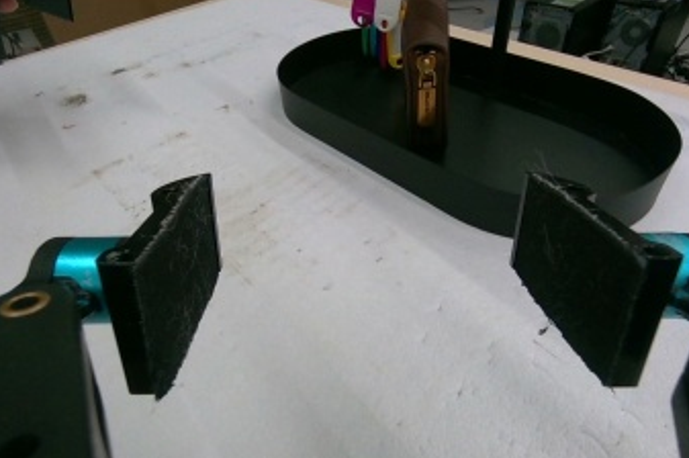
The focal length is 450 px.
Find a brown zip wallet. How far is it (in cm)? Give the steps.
Position in the image: (426, 21)
Opposite edges: (403, 66), (448, 66)
Apparent span = 448 - 403 = 45 px
True span: about 2.7 cm
Depth = focal length * true span / apparent span = 450 * 2.7 / 45 = 27.0 cm
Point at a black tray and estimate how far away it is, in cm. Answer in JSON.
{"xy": [542, 119], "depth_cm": 32.5}
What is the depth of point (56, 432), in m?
0.048
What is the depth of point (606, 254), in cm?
7.9
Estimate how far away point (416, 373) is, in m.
0.188
